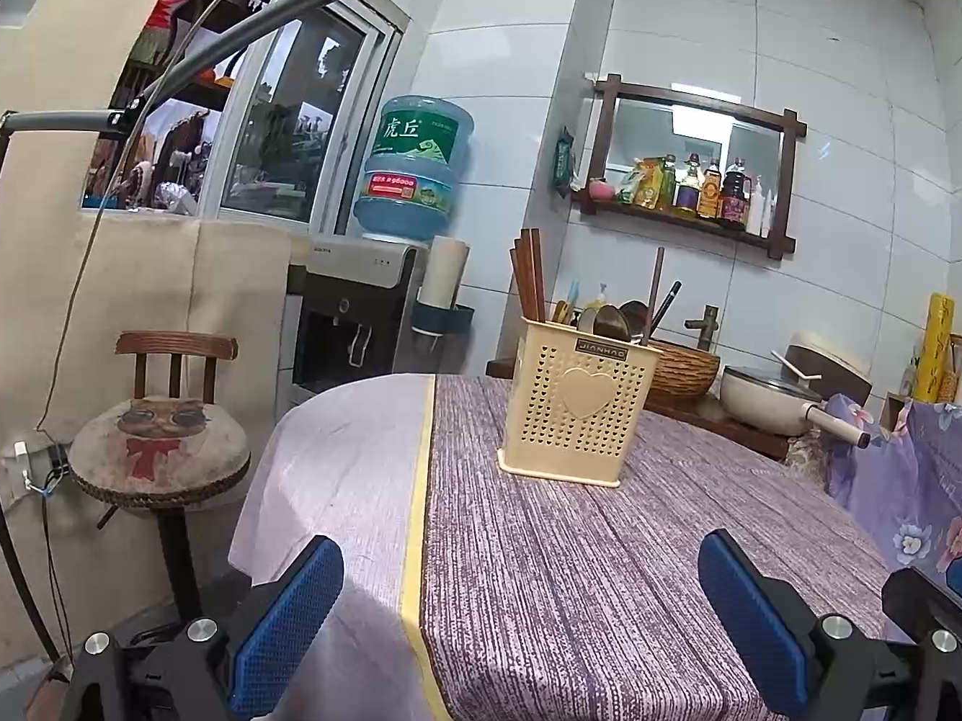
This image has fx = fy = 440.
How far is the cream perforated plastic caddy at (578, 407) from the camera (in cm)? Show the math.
Physical span ≈ 13.3 cm
Edge pixels: (511, 393), (637, 420)
Span in pixels = √((637 − 511)² + (420 − 393)²) = 129 px
Distance from the camera = focal length × physical span ÷ span in pixels = 440 × 13.3 ÷ 129 = 45.4 cm
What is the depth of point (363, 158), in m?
1.075
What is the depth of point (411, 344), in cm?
105.1
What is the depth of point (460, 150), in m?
1.019
